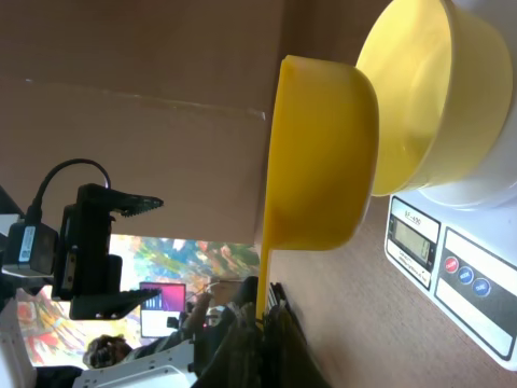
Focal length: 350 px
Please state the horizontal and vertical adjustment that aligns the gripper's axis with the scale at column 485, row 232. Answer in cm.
12.9 centimeters right; 3.6 centimeters down

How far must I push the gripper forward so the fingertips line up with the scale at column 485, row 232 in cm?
around 10.8 centimeters

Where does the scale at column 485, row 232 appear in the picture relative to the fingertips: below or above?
above

